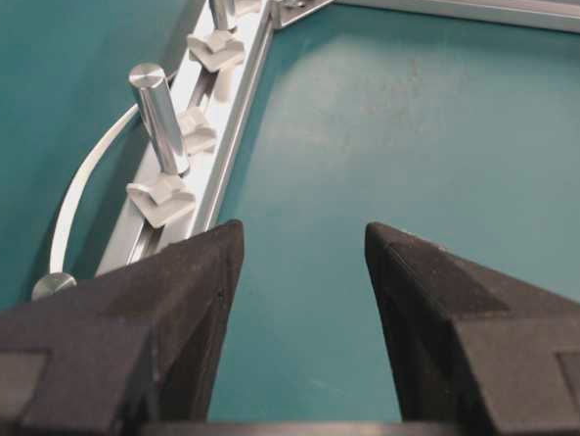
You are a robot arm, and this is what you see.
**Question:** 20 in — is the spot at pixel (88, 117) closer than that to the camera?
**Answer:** Yes.

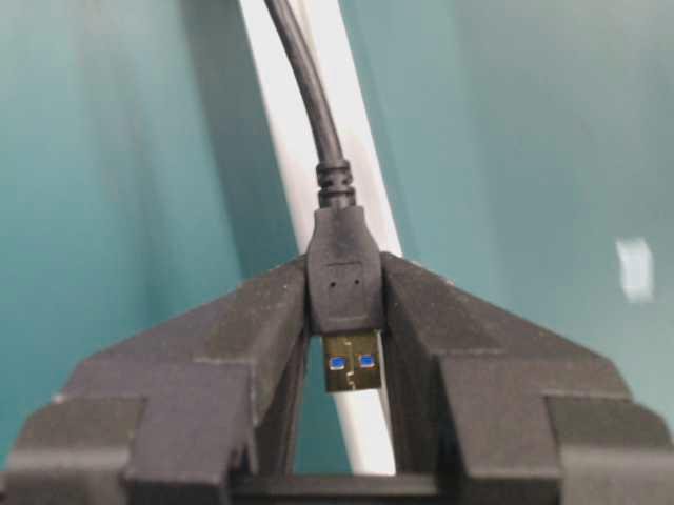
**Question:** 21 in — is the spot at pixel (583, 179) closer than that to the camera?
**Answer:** Yes.

